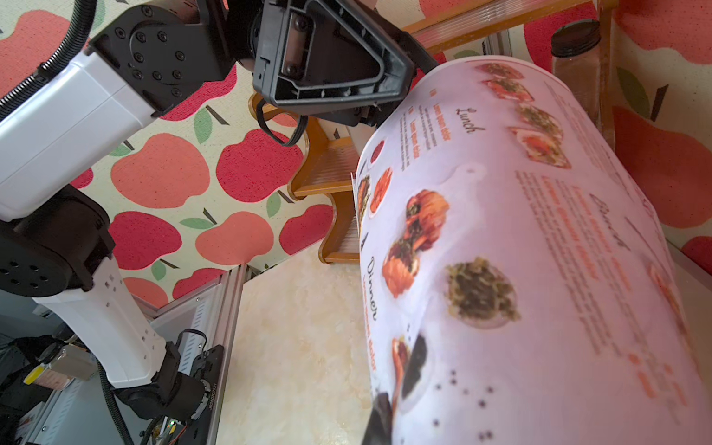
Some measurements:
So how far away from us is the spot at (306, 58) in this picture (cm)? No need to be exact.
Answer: 17
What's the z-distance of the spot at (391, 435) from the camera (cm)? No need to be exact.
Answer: 7
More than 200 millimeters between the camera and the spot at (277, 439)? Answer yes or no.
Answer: yes
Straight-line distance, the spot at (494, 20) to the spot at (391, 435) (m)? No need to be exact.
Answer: 0.38
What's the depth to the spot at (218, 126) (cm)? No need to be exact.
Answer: 64
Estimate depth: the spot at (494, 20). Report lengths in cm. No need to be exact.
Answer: 33
